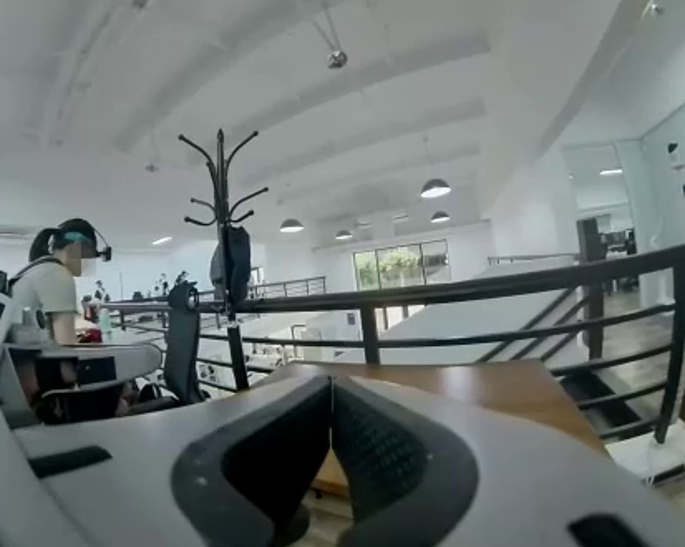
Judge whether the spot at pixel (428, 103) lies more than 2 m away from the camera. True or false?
true
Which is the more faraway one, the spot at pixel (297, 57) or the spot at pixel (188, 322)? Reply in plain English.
In this photo, of the spot at pixel (297, 57) and the spot at pixel (188, 322), the more distant one is the spot at pixel (297, 57).
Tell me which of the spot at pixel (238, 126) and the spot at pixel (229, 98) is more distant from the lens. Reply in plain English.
Of the spot at pixel (238, 126) and the spot at pixel (229, 98), the one sitting further away is the spot at pixel (238, 126).
